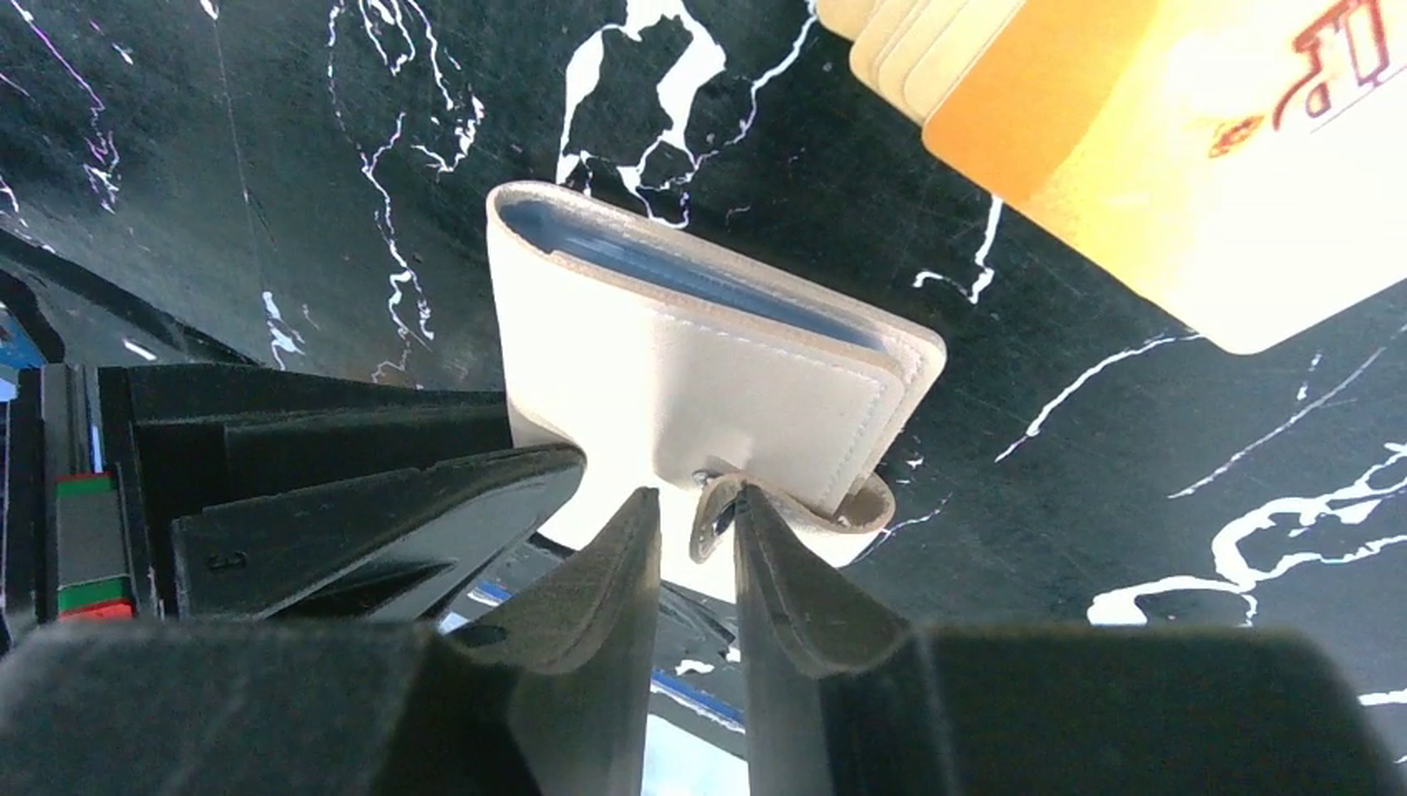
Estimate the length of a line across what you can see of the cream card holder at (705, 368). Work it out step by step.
Actual size ≈ 8.0 cm
Edge pixels: (501, 343), (885, 486)
Apparent size = sqrt((885 - 501)^2 + (486 - 343)^2) = 410 px
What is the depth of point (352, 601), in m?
0.139
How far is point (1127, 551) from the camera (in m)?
0.142
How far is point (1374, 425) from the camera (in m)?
0.102
